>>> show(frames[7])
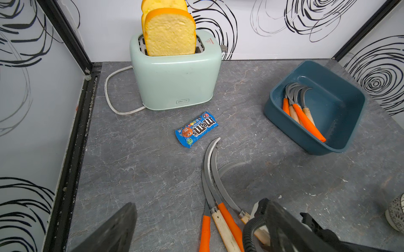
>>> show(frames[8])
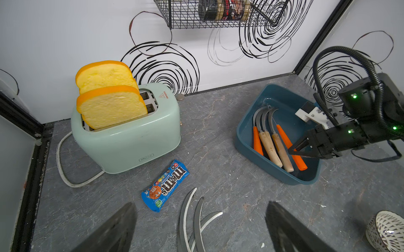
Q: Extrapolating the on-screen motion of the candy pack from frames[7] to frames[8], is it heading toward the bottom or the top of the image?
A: the bottom
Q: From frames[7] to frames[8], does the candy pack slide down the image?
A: yes
